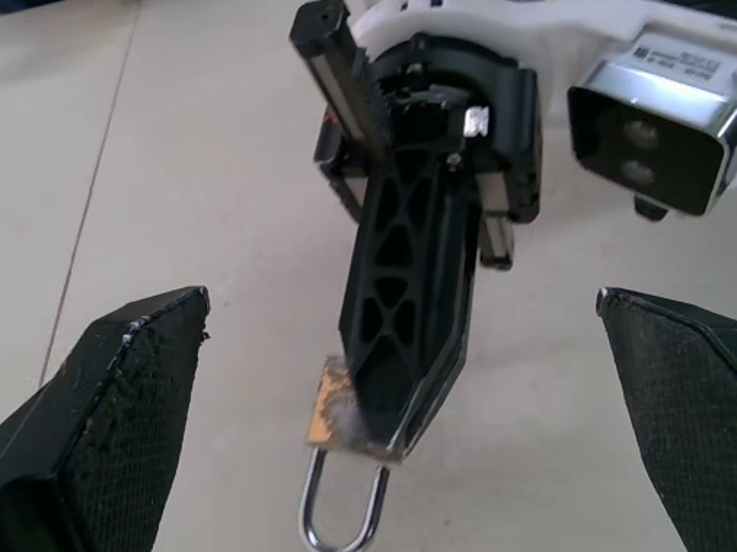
Measured from the camera, point (516, 373) is 247 mm away.
Relative to the camera, point (131, 427) sits at a depth of 70 mm.
Point (357, 158) and point (675, 412) differ in depth, and the closer of them is point (675, 412).
In terms of distance to the camera, between point (474, 452) and point (503, 8) the larger belongs to point (474, 452).
The distance between the lens and point (446, 21) is 146 mm.
